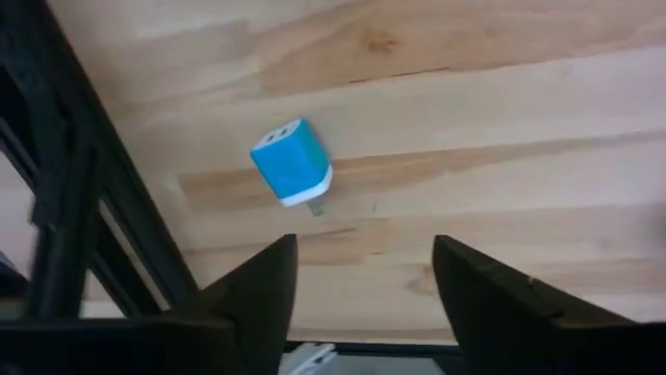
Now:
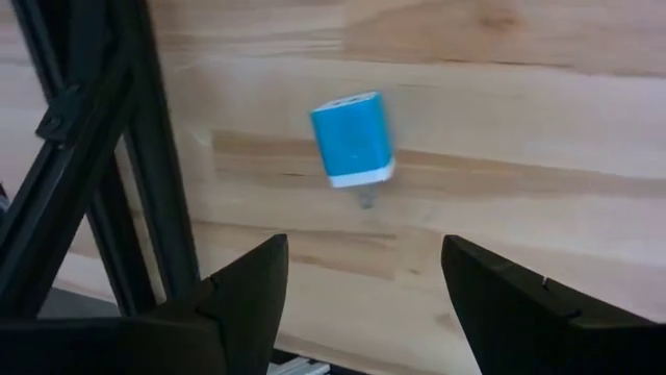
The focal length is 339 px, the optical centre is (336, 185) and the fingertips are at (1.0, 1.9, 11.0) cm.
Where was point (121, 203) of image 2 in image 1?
[117, 251]
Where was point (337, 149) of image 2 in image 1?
[281, 177]
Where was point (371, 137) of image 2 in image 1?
[306, 159]
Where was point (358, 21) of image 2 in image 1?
[270, 65]
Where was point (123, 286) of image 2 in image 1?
[132, 310]
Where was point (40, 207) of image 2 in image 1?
[51, 276]
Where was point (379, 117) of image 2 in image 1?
[309, 140]
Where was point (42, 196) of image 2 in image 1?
[50, 265]
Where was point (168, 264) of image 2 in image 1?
[170, 291]
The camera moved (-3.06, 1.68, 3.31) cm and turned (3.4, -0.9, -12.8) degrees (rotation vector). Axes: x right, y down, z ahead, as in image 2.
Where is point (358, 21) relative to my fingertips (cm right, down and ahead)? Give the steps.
Same point in image 1: (270, 65)
Lens distortion: small
Without the rotation = (270, 65) rotated by (-3.4, 0.9, 12.8) degrees = (302, 77)
Shift in x = 302 - 358 = -56 px
Pixels from centre = 302 - 336 = -34 px
Depth = (focal length * move right - pixels from centre * move ahead) / shift = (339 * (-3.06) - (-34) * 3.31) / (-56) = (-1037.34 - (-112.54)) / (-56) = -924.8 / (-56) = 16.5 cm
Right of the camera = (x - centre x) * depth / focal length = (358 - 336) * 16.5 / 339 = 1.1 cm
Down from the camera = (y - centre y) * depth / focal length = (21 - 185) * 16.5 / 339 = -8.0 cm
From the fingertips = (right, down, depth) - fingertips = (1.1, -8.0, 16.5) - (1.0, 1.9, 11.0) = (0.1, -9.9, 5.5) cm
If I closed now, would that point be between the fingertips? no
